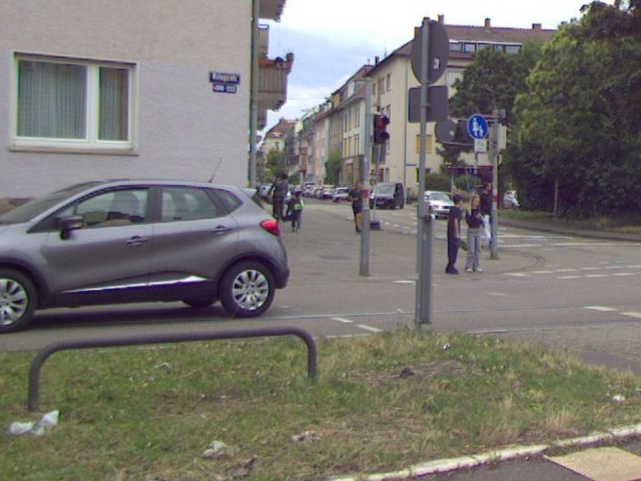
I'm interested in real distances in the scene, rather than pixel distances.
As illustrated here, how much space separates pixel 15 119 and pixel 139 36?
2491 millimetres

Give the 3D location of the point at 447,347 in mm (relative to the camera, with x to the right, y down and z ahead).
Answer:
(1111, 899, 8340)

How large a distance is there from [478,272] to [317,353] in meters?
9.12

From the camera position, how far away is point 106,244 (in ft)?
35.4

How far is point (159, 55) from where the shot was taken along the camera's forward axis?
59.4 ft

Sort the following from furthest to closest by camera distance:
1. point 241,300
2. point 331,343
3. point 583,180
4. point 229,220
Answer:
point 583,180
point 241,300
point 229,220
point 331,343

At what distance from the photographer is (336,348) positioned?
27.1 feet

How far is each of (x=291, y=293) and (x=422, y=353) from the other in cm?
374

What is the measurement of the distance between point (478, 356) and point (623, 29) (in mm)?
34128

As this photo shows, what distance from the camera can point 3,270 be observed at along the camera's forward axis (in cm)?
1036

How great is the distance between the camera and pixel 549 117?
131 ft

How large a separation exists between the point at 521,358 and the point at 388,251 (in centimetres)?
1357

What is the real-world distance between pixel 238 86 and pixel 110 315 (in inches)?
336

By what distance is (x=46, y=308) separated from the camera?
10576mm

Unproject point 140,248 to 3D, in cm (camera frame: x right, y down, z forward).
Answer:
(-190, 7, 1096)

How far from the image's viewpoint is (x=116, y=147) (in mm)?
17910

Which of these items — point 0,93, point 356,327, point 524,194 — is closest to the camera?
point 356,327

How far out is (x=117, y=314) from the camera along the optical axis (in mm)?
11070

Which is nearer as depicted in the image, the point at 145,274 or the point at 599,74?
the point at 145,274

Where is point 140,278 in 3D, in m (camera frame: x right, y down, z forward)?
(-1.90, 0.38, 10.98)

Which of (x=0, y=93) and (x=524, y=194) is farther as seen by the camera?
(x=524, y=194)

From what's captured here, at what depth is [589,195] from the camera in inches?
1650
